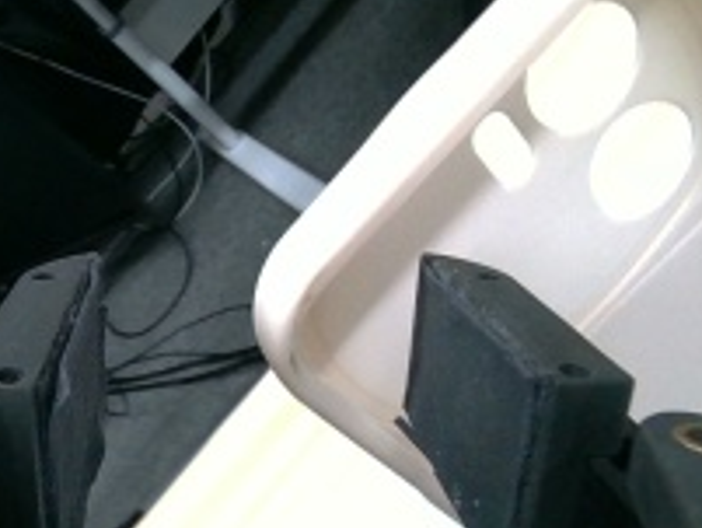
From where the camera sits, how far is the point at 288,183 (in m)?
1.46

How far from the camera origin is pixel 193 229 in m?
1.60

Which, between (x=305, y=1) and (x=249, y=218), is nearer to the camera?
(x=249, y=218)

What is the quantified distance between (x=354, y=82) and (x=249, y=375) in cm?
62.3

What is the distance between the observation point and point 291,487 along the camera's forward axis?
0.31 m

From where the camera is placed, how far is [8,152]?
56.79 inches

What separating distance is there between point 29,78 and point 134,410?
738mm

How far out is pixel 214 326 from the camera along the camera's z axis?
1.41 meters

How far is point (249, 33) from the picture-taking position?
1.88m

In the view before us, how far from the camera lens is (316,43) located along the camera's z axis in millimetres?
1686

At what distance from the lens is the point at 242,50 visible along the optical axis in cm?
186.6

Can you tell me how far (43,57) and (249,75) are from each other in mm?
473

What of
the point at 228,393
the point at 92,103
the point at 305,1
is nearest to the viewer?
the point at 228,393

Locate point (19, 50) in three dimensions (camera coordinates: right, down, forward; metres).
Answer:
(-0.676, -0.438, 1.485)

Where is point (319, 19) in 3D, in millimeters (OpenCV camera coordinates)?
(-78, -540, 1737)

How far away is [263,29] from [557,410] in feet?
6.20
